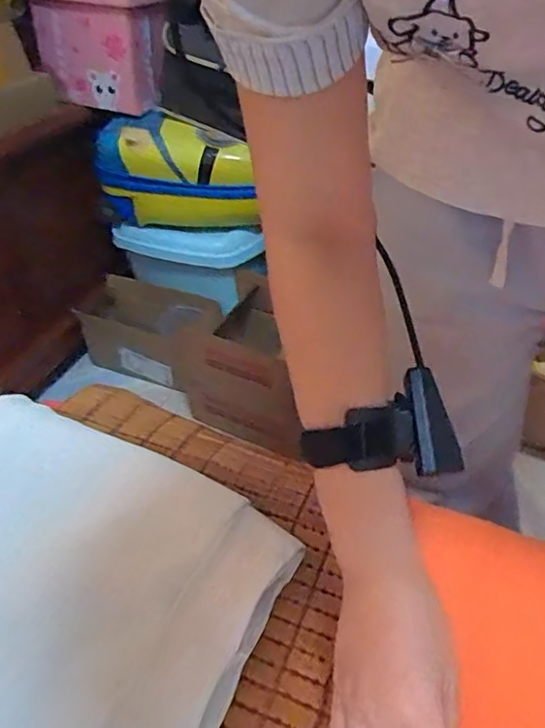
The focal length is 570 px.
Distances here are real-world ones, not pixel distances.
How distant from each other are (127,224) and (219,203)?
7.72 inches

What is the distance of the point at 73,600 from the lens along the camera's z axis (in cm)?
44.7

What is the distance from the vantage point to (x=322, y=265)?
333 millimetres

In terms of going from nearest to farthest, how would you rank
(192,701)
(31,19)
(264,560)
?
(192,701) < (264,560) < (31,19)

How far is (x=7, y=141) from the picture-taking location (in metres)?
1.048

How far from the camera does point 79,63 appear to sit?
42.80 inches

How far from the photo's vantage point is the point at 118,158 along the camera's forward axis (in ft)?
3.585

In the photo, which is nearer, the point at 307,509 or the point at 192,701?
the point at 192,701

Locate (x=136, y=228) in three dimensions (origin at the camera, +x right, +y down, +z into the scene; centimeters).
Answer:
(-28.9, -29.5, 121.9)

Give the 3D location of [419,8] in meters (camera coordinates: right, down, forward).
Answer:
(0.063, -0.152, 0.217)

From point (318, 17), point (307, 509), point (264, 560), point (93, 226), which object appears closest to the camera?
point (318, 17)

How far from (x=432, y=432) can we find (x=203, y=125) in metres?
0.898

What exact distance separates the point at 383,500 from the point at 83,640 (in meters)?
0.221

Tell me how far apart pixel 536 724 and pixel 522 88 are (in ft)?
1.259

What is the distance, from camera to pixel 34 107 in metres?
1.093

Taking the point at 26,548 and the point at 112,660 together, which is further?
the point at 26,548

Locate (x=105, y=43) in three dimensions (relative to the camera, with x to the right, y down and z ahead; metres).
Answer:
(-0.330, -0.632, 1.067)

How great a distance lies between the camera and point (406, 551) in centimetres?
36.1

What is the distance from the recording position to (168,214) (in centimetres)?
118.9

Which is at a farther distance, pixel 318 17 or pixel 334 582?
pixel 334 582

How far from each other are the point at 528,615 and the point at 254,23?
0.435 m

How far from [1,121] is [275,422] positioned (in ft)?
2.454

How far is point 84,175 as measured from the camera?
1.277 m
